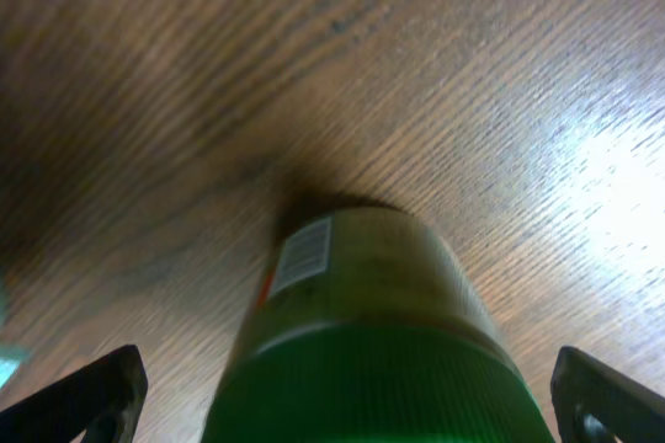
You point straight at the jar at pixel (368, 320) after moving zero centimetres to the right and three centimetres up.
